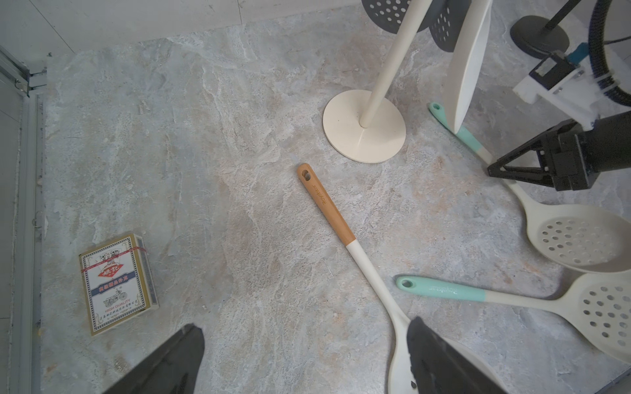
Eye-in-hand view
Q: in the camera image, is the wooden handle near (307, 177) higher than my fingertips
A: Yes.
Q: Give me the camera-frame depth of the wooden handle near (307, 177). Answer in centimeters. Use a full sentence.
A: Seen from the camera, the wooden handle near (307, 177) lies at a depth of 31.1 centimeters.
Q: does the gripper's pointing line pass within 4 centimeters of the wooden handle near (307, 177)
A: yes
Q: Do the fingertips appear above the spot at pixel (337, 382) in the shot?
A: Yes.
